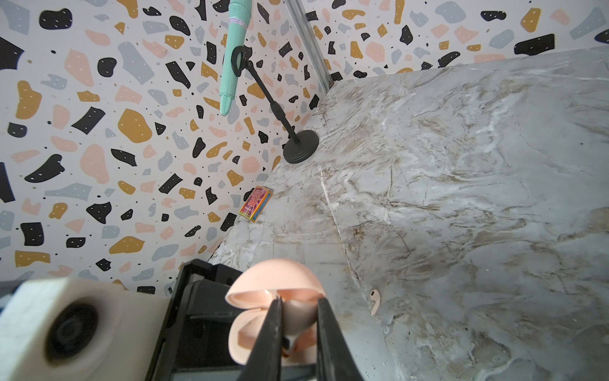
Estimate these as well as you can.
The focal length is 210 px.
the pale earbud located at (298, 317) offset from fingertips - Right: 0.0 cm; down: 0.5 cm; forward: 0.0 cm.
